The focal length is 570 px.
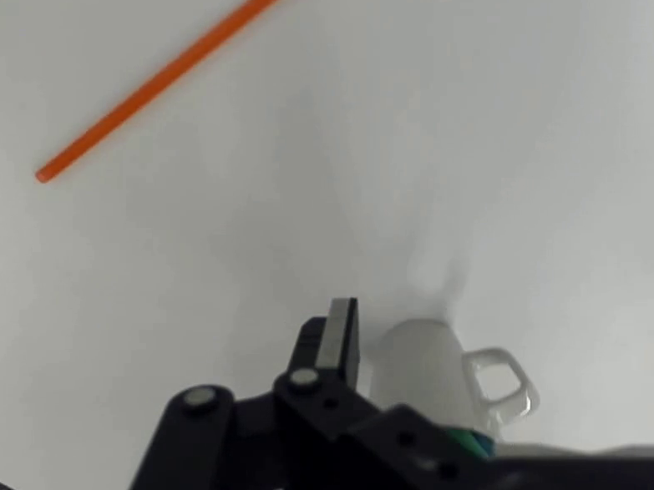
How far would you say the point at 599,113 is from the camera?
313 mm

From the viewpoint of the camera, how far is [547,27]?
292 millimetres

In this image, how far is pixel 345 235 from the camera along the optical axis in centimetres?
36.4

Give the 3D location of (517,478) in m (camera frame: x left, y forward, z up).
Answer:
(-0.026, 0.076, -0.032)

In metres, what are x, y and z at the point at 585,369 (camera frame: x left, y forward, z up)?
(-0.196, 0.413, -0.095)

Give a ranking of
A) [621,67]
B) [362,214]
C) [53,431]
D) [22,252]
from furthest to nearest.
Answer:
[53,431]
[22,252]
[362,214]
[621,67]

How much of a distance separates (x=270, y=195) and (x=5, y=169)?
5.88 inches

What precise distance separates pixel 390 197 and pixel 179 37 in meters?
0.144

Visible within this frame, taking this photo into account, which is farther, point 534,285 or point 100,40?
point 534,285

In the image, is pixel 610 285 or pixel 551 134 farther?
pixel 610 285

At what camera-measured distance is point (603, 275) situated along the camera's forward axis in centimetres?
36.9

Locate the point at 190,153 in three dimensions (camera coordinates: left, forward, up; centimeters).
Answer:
(7.7, 34.2, 5.3)

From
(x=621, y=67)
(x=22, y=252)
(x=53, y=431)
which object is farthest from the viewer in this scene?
(x=53, y=431)

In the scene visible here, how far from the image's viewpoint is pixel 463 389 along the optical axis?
32.8 cm

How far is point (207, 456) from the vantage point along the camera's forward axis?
0.312ft

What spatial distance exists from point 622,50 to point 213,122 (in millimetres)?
229

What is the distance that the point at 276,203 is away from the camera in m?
0.355

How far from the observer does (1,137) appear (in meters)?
0.344

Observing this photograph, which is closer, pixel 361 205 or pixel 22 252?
pixel 361 205

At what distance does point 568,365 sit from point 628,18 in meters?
0.246

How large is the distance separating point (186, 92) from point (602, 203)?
0.838 ft

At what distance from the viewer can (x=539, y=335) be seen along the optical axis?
39.9 centimetres

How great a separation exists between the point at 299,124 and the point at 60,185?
146 millimetres
